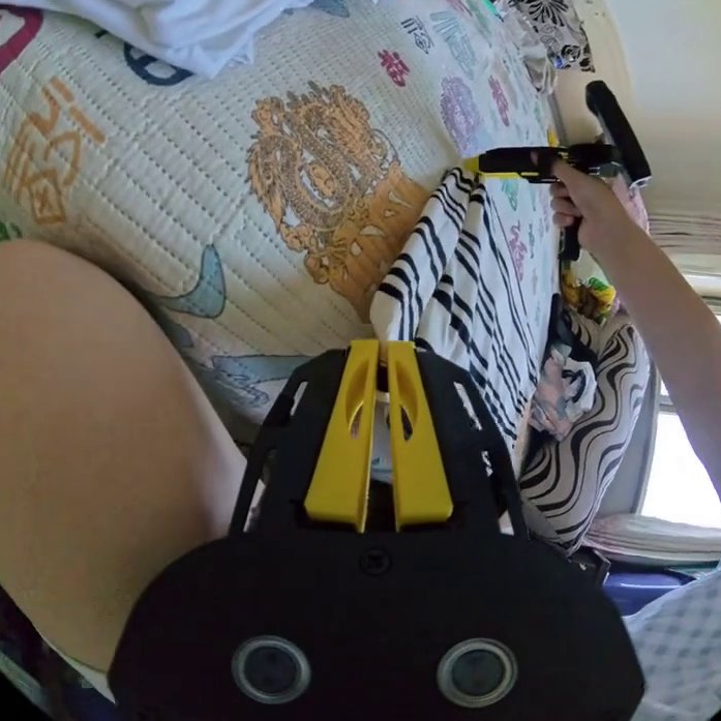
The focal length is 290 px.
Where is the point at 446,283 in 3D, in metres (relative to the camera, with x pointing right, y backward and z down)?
(0.095, -0.304, -0.084)

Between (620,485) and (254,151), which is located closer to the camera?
(254,151)

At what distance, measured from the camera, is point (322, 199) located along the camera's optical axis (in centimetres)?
20.2

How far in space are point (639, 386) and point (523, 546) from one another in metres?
1.520

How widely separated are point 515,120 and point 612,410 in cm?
106.9

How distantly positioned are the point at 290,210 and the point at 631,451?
72.80 inches

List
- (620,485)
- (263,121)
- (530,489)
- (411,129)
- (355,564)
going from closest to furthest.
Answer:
(355,564)
(263,121)
(411,129)
(530,489)
(620,485)

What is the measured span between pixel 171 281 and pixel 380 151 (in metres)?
0.229

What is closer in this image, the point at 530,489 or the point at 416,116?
the point at 416,116

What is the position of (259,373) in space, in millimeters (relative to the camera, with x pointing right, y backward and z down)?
(-72, -202, 10)

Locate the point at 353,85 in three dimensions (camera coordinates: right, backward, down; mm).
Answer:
(-14, -202, -264)

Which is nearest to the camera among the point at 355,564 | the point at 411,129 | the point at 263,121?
the point at 355,564

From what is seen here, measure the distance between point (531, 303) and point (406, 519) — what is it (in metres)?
0.778

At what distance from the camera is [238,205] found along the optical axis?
153 mm

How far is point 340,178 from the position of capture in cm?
21.2

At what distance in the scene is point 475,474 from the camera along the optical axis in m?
0.069

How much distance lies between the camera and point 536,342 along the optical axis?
77.0 cm

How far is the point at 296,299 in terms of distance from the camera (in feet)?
0.655

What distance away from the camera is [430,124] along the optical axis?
0.951 feet

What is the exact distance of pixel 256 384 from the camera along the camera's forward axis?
8.06 inches

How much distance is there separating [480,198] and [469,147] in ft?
0.418

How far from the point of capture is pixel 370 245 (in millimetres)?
246

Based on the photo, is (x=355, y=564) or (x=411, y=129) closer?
(x=355, y=564)
